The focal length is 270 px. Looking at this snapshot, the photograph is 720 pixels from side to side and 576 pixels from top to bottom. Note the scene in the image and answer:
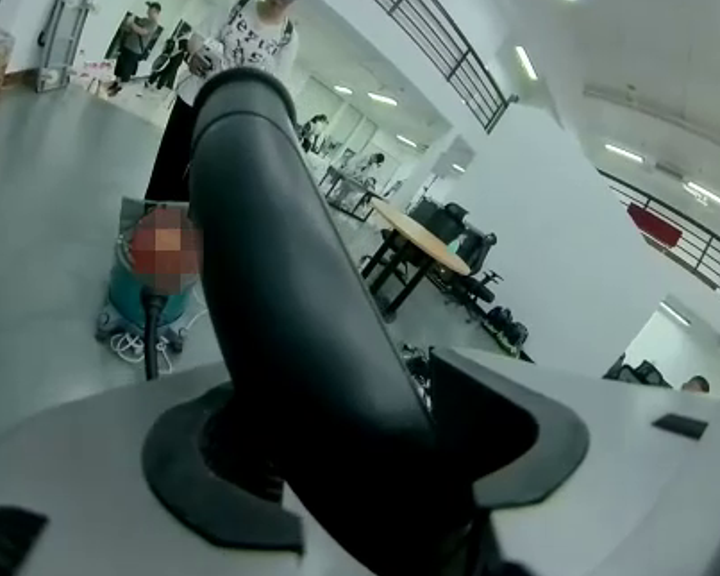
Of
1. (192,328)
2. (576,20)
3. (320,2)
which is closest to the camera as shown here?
(192,328)

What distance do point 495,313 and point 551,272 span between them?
101.1 centimetres

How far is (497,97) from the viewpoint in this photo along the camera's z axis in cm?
428.6

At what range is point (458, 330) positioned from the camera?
10.439ft

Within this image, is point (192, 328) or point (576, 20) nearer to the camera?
point (192, 328)

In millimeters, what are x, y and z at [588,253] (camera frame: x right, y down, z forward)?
(3223, -320, 3135)

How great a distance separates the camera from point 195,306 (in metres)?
1.23

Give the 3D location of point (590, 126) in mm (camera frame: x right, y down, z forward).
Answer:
(6804, -4279, 5400)

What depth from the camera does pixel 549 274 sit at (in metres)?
3.49

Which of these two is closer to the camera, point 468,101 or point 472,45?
point 472,45

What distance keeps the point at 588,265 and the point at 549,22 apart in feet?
16.29

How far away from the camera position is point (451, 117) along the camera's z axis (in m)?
3.90

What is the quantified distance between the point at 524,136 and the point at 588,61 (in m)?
3.10

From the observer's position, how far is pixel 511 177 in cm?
394.5

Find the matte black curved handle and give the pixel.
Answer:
[288, 285]

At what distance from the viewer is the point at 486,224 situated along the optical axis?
164.48 inches

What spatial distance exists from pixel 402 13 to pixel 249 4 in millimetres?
3323

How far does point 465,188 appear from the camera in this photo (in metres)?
4.55
